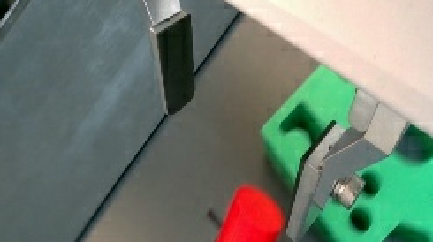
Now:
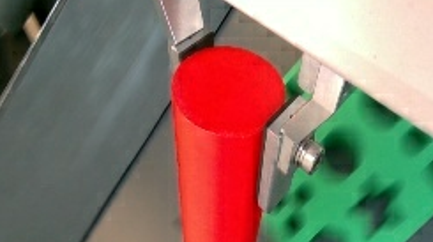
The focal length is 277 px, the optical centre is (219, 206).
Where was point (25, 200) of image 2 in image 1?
[2, 194]
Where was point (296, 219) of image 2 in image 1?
[361, 215]
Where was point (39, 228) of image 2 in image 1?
[19, 231]
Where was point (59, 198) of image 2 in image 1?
[46, 193]
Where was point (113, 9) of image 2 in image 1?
out of view
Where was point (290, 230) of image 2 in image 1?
[354, 229]
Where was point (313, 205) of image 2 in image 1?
[383, 198]
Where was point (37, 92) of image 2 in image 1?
[26, 57]
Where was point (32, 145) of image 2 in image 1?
[15, 124]
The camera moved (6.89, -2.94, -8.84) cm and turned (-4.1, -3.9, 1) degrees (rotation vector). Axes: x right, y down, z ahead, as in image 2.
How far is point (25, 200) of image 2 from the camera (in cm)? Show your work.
In image 1: (2, 194)
Lens distortion: small
Corrected for the turn = (2, 194) rotated by (4.1, 3.9, -1) degrees = (30, 179)
Disparity in y = 179 − 200 = -21 px
Pixels from centre = 179 − 206 = -27 px
Depth = (focal length × move down − pixels from centre × move ahead) ÷ disparity = (277 × (-2.94) − (-27) × (-8.84)) ÷ (-21) = (-814.38 − 238.68) ÷ (-21) = -1053.06 ÷ (-21) = 50.1 cm
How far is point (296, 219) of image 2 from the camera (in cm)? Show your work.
In image 1: (361, 215)
Lens distortion: small
Corrected for the turn = (361, 215) rotated by (4.1, 3.9, -1) degrees = (386, 192)
Disparity in x = 386 − 296 = 90 px
Pixels from centre = 386 − 219 = 167 px
Depth = (focal length × move right − pixels from centre × move ahead) ÷ disparity = (277 × 6.89 − 167 × (-8.84)) ÷ 90 = (1908.53 − (-1476.28)) ÷ 90 = 3384.81 ÷ 90 = 37.6 cm
